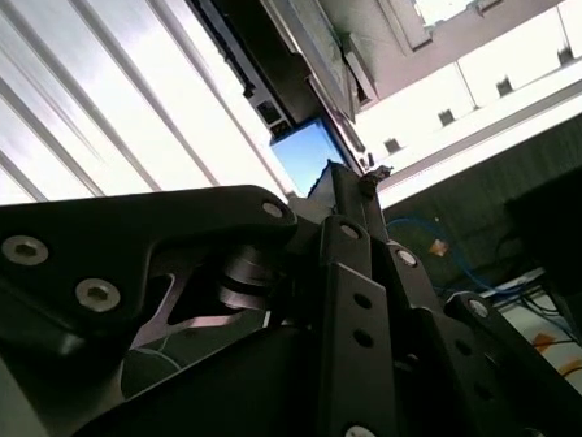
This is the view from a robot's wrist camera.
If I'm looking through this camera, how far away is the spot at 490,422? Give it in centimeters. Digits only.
7.3
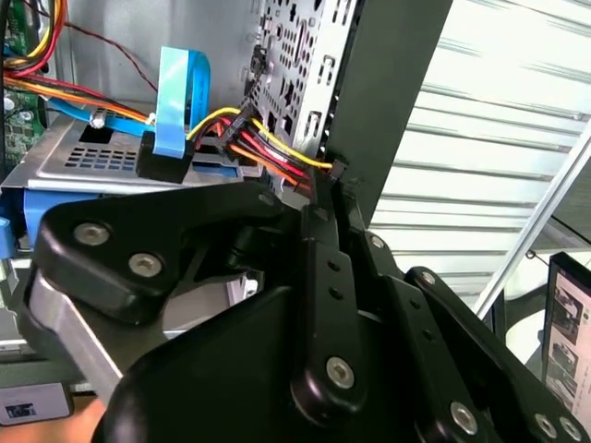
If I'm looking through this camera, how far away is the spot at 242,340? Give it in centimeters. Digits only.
7.0
